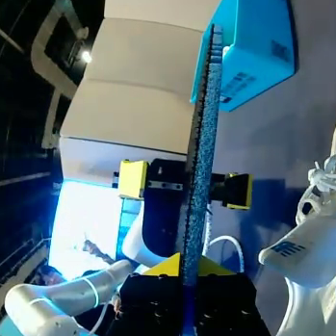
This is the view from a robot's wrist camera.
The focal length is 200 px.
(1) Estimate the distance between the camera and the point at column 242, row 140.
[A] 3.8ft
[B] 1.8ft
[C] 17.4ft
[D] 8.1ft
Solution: [B] 1.8ft
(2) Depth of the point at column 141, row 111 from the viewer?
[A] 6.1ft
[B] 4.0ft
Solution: [A] 6.1ft
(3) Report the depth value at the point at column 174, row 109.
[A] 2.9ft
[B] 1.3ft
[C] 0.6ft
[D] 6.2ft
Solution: [D] 6.2ft
